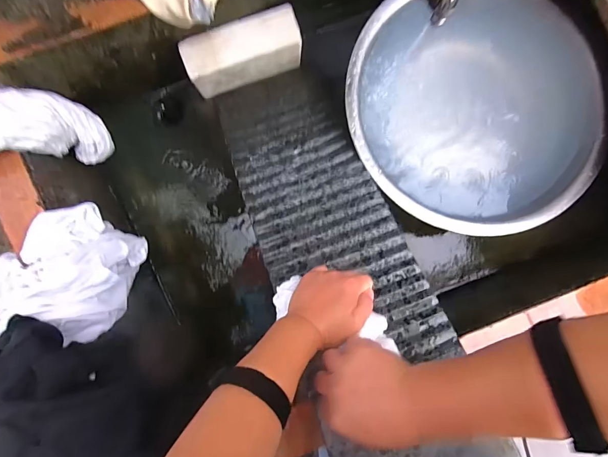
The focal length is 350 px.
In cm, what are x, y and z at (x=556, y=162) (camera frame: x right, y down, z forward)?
(44.5, -11.6, 60.1)

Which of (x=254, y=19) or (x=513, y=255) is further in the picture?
(x=513, y=255)

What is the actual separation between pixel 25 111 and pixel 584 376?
633 mm

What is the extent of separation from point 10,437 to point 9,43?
1.581ft

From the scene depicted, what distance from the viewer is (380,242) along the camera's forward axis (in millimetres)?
508

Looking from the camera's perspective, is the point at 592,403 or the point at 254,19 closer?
the point at 592,403

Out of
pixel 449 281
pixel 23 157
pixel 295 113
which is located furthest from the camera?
pixel 449 281

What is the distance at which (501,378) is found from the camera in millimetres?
257

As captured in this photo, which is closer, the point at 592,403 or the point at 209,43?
the point at 592,403

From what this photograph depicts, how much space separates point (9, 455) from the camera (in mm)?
354

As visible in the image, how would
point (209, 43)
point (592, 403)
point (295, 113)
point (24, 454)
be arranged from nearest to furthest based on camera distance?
point (592, 403), point (24, 454), point (209, 43), point (295, 113)

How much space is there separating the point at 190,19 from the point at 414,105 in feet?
1.25

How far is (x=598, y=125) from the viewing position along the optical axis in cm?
58.7

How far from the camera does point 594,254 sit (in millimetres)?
654

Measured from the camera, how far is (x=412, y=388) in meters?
0.31

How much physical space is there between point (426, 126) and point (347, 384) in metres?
0.46

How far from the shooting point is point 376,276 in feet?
1.61

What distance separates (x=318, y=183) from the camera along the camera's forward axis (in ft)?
1.84

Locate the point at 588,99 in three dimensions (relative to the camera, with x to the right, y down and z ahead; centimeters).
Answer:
(49.8, -22.6, 59.3)

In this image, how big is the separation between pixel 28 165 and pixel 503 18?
0.80 metres

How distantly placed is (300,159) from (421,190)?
0.708 ft

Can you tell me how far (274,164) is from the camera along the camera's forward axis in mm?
586

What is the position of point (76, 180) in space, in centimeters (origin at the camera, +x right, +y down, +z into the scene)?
(-36.2, -7.7, 55.3)
